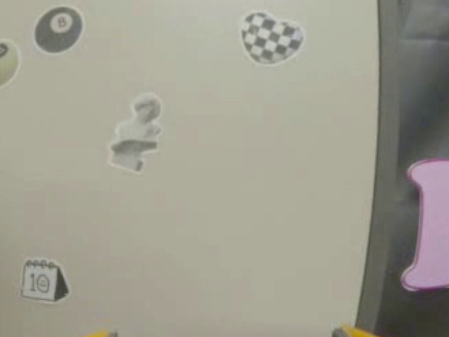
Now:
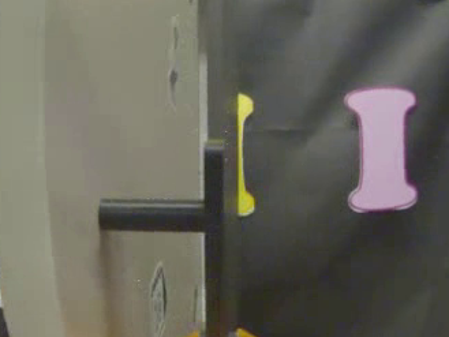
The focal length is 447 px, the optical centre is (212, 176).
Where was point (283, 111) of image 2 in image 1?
hidden
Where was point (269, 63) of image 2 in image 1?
hidden
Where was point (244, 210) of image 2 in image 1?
hidden
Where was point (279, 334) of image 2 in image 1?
out of view
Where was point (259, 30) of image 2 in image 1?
hidden
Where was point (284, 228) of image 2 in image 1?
hidden
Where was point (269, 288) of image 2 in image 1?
out of view
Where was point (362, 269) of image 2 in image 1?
out of view
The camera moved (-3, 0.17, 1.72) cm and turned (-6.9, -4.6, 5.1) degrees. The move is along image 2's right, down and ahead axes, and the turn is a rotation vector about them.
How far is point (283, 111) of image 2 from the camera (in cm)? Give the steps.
In image 1: hidden, so can't triangulate
Depth by eye ≈ 95.5 cm
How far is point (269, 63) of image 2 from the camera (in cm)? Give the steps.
In image 1: hidden, so can't triangulate
Depth by eye ≈ 95.0 cm
